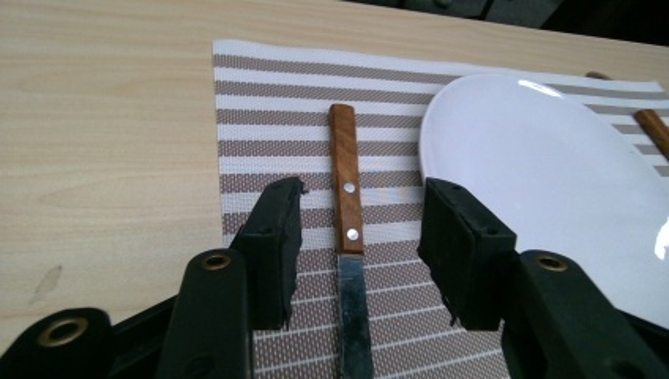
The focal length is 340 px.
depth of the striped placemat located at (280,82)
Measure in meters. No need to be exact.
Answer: approx. 0.23 m
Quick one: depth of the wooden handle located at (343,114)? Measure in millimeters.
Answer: approx. 214 mm
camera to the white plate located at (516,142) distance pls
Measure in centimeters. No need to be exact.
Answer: approx. 25 cm
